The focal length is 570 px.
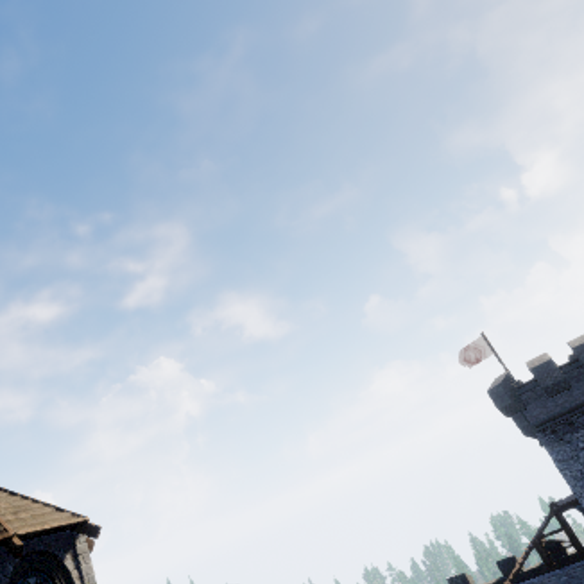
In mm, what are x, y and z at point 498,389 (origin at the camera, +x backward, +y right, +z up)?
(-37316, 11652, -5478)

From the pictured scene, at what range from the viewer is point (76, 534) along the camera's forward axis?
14594 mm

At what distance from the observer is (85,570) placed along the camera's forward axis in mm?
14325

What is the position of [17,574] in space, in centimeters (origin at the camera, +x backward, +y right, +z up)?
(-1276, -633, -630)

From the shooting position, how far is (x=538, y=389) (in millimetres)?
36875

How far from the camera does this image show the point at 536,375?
36530mm

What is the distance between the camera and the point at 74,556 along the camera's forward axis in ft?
47.1

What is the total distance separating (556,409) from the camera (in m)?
36.4

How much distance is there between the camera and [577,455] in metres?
36.1

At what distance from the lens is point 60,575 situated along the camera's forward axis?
13.8 metres

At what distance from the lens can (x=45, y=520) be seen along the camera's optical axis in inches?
536
